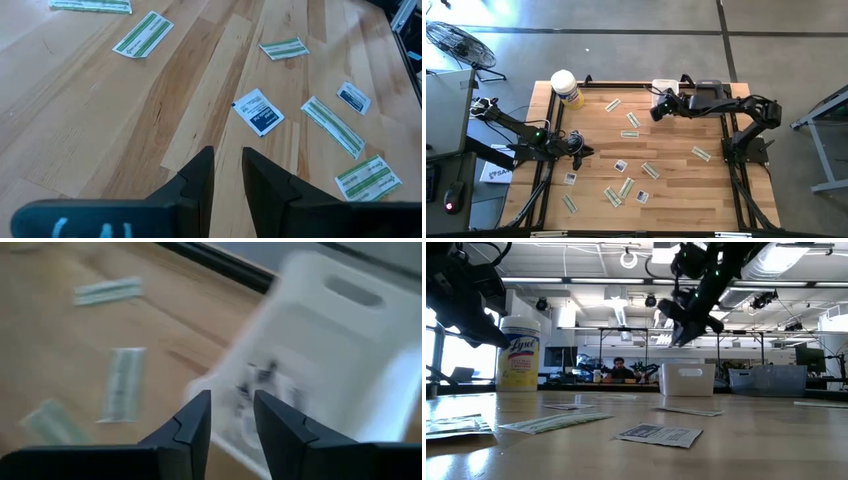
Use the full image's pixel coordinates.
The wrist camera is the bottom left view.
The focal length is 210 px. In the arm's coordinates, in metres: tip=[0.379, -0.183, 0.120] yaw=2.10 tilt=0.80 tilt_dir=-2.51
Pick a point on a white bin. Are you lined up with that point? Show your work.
White bin: at (342, 355)
Going straight down, the gripper lands at: (238, 429)
Gap right in the picture ≈ 0.122 m
Gap up in the picture ≈ 0.079 m
Picture right, in the arm's axes = (cos(yaw), sin(yaw)) = (cos(2.10), sin(2.10)) = (-0.505, 0.863)
Picture up, in the arm's axes = (-sin(yaw), cos(yaw)) = (-0.863, -0.505)
Move = gap right · picture right + gap up · picture up = 0.122 · (-0.505, 0.863) + 0.079 · (-0.863, -0.505) = (-0.130, 0.065) m
Goal = tip + move = (0.379, -0.183) + (-0.130, 0.065) = (0.249, -0.118) m
Length of the move = √((-0.130)² + 0.065²) = 0.145 m
Lined up (within 0.02 m)? 0.145 ≥ 0.02, so no
